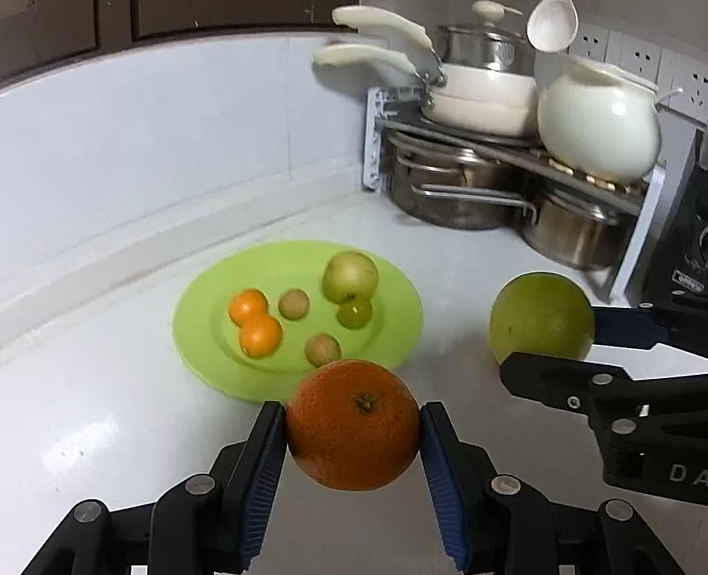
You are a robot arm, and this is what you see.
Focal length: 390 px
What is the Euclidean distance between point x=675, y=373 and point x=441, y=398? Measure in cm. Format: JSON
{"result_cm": 27.5}
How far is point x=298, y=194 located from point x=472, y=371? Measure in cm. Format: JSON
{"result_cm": 34.4}
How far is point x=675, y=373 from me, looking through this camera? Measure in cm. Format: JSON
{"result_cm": 30.4}
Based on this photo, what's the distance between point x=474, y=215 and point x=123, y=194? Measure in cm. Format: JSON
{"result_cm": 43.4}
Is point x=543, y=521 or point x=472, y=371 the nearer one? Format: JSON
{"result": "point x=543, y=521"}
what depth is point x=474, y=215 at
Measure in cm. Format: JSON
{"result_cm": 50.3}
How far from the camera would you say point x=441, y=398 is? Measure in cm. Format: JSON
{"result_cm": 28.6}
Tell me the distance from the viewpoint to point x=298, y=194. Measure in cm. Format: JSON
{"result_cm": 53.0}
